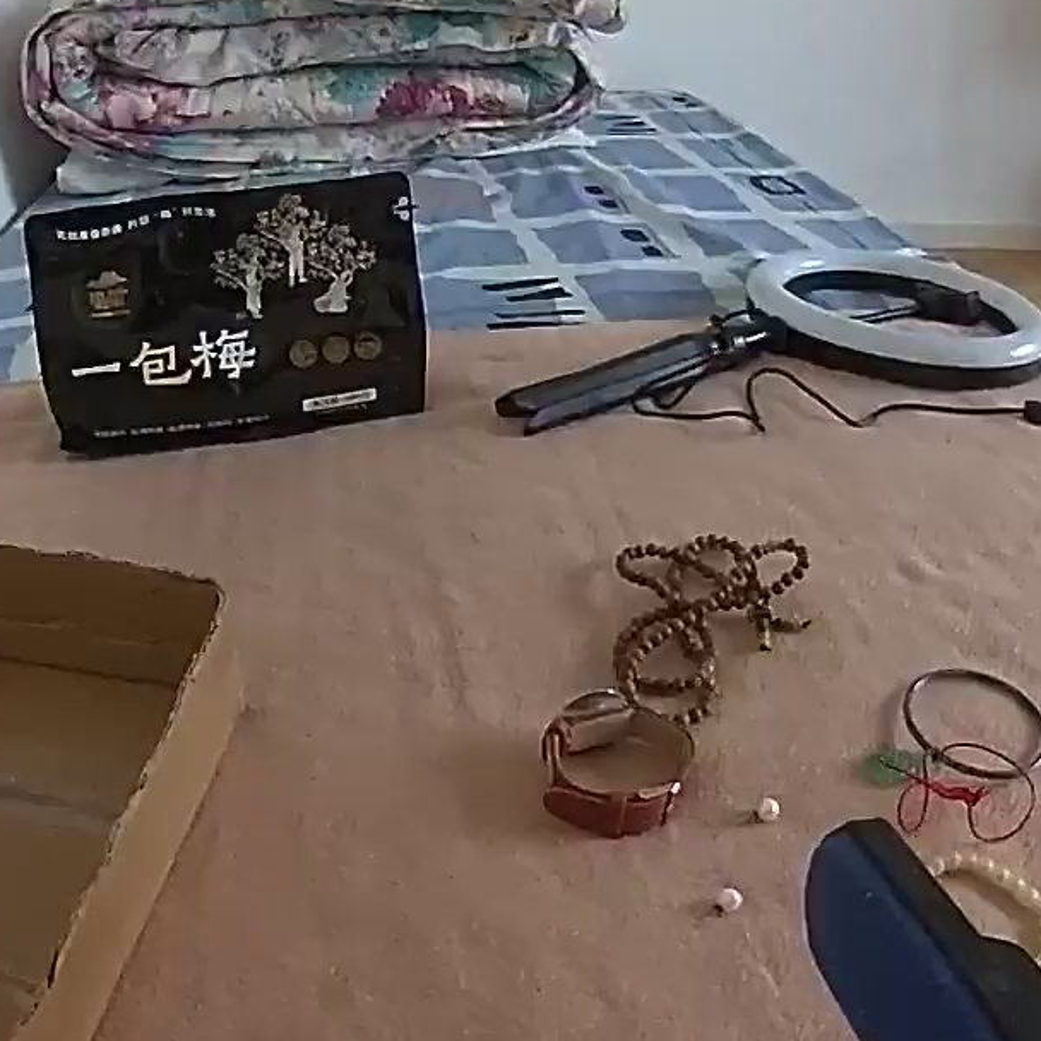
A ruler laid along the black snack bag at (192, 317) would read about 23.4cm.
The cardboard box at (40, 704) lies at roughly 44.8cm from the camera.
The camera is separated from the black snack bag at (192, 317) by 62.2cm.
From the image, the width of the black snack bag at (192, 317) is estimated at 15.1cm.
